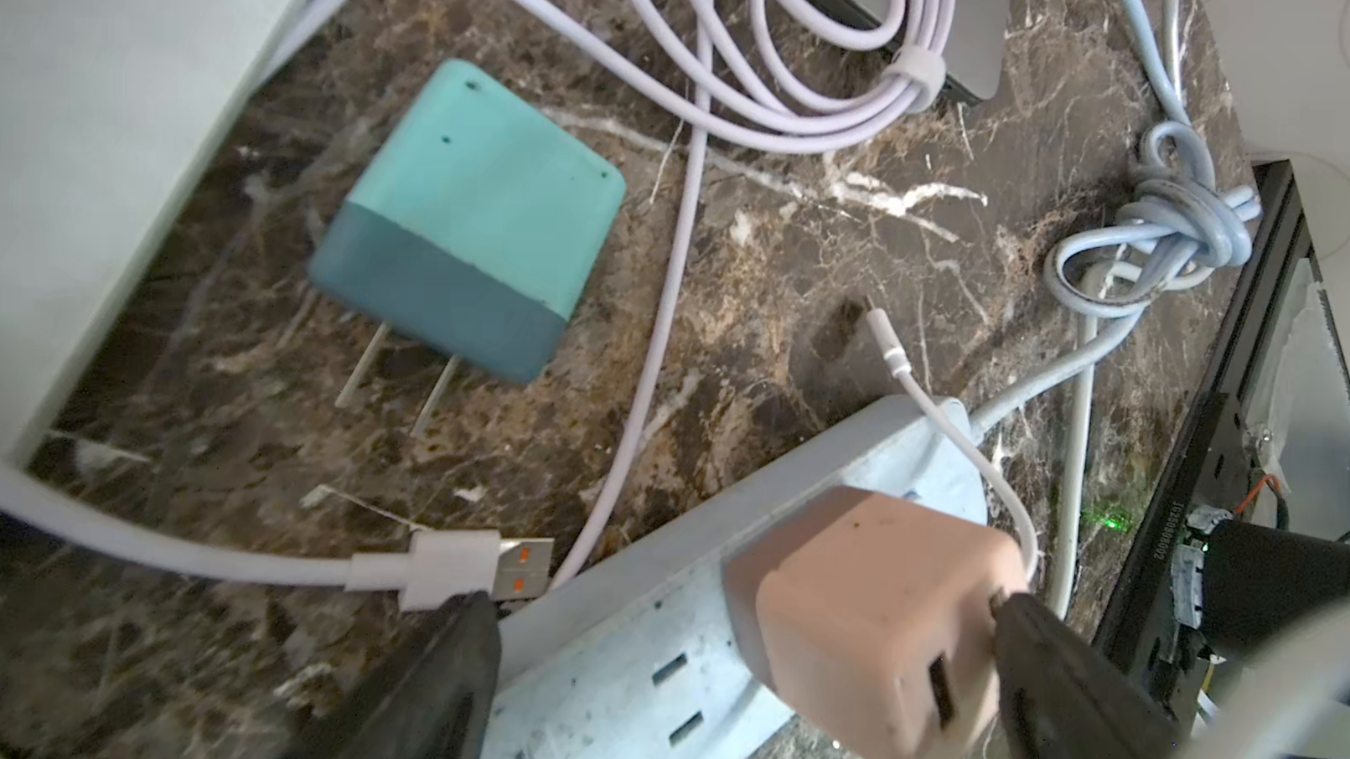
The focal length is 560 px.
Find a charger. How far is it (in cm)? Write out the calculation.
Pixel: (865, 590)
Opposite edges: (803, 716), (953, 517)
Apparent size = sqrt((953 - 803)**2 + (716 - 517)**2) = 249 px
Physical size ~ 4.6 cm
Distance from the camera = focal length * physical size / apparent size = 560 * 4.6 / 249 = 10.3 cm
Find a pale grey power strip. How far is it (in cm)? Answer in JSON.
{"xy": [630, 701], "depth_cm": 10.9}
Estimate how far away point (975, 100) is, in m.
0.206
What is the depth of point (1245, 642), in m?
0.259
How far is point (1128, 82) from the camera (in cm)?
29.3
